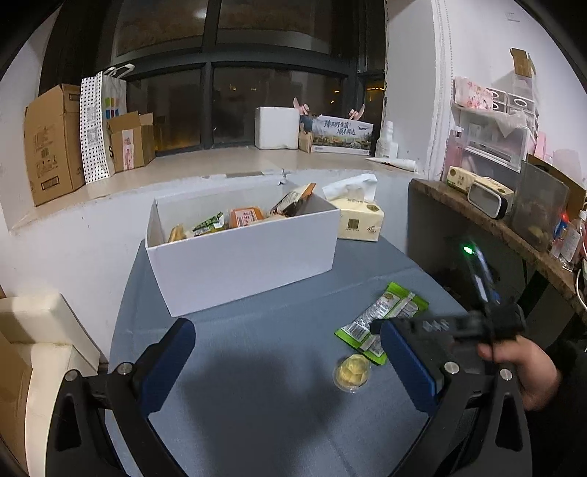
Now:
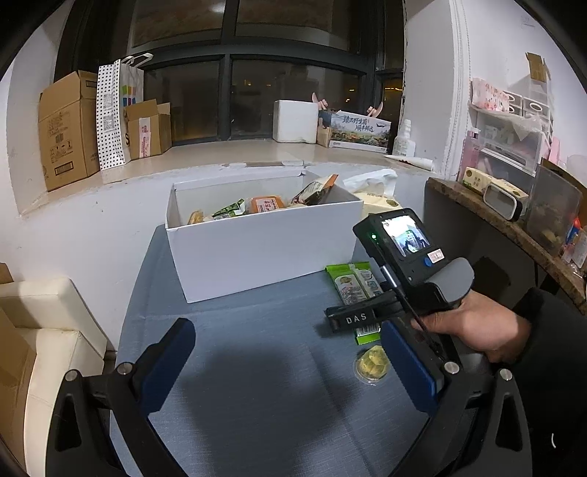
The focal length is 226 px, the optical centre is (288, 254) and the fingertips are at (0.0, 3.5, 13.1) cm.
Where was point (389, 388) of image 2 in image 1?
[370, 395]
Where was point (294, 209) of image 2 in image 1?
[272, 221]
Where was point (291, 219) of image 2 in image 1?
[270, 232]
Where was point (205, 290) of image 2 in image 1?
[188, 304]
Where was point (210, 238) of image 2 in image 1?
[191, 255]
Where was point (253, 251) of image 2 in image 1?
[232, 265]
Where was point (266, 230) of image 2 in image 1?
[245, 243]
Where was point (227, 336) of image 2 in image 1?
[211, 347]
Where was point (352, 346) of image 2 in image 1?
[332, 355]
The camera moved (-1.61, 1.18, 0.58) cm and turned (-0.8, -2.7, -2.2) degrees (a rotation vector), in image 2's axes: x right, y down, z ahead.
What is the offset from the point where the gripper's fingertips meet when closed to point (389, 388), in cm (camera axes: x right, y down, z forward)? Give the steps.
Same point in image 1: (370, 395)
Lens distortion: too large to triangulate
Depth by eye: about 20.4 cm
Right of the camera: about 11.3 cm
Down from the camera: about 15.1 cm
From the fingertips = (right, down, depth) - fingertips = (11.3, 15.1, 20.4) - (0.0, 3.5, 13.1) = (11.3, 11.6, 7.3) cm
Would closing now pinch that exact spot? no
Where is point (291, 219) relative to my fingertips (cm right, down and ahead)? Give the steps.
Same point in image 1: (270, 232)
Lens distortion: too large to triangulate
Depth by eye: about 29.2 cm
Right of the camera = (x - centre x) * depth / focal length = (291 - 288) * 29.2 / 226 = 0.4 cm
Down from the camera = (y - centre y) * depth / focal length = (219 - 254) * 29.2 / 226 = -4.5 cm
From the fingertips = (right, down, depth) - fingertips = (0.4, -4.5, 29.2) - (0.0, 3.5, 13.1) = (0.4, -8.0, 16.1) cm
Would closing now pinch that exact spot? no
